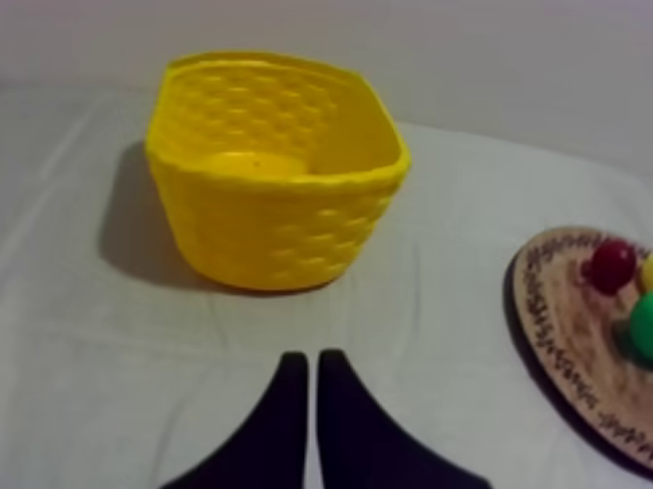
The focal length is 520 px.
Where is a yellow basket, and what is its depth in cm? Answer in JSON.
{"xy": [276, 151], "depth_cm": 55.2}
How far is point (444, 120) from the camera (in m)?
0.704
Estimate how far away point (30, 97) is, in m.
0.618
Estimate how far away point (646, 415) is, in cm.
35.6
